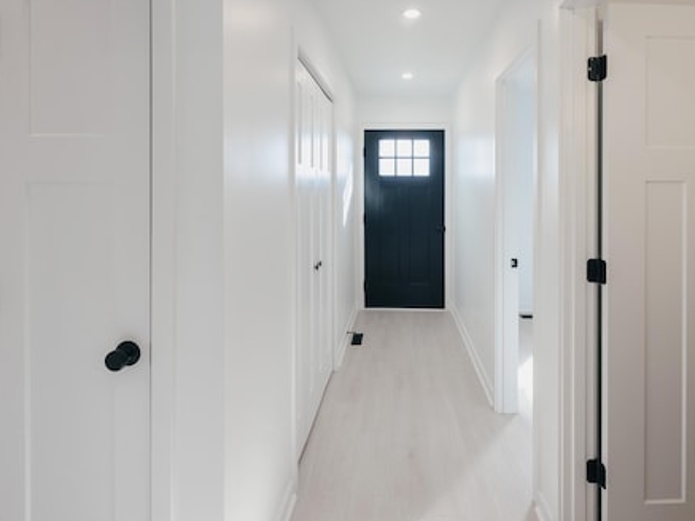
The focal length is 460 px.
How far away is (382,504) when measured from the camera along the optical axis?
7.07ft

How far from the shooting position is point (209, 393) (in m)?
1.36

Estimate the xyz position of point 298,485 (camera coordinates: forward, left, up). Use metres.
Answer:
(2.31, 0.22, -1.07)

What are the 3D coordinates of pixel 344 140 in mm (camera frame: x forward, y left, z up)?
(4328, 18, 1150)

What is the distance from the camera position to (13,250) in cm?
139

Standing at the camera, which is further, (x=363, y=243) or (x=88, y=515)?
(x=363, y=243)

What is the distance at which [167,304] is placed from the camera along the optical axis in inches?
53.2

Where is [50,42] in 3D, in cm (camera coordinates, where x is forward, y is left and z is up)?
(133, 83, 62)

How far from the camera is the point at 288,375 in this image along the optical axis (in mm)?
2195

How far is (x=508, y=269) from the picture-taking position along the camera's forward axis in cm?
293

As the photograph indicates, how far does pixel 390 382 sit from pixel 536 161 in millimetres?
2080

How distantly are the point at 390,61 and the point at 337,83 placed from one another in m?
0.55

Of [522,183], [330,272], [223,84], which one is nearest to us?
[223,84]

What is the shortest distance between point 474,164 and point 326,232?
57.4 inches

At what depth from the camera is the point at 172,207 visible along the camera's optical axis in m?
1.32

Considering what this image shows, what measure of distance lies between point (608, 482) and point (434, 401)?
1.56 meters

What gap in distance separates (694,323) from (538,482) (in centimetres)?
98

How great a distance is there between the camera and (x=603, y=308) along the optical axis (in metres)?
1.65

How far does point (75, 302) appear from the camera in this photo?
139cm

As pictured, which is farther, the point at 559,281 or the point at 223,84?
the point at 559,281

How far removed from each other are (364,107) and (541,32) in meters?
3.58

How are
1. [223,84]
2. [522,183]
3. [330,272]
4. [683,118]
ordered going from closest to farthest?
[223,84]
[683,118]
[330,272]
[522,183]

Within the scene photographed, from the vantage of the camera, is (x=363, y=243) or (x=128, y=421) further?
(x=363, y=243)
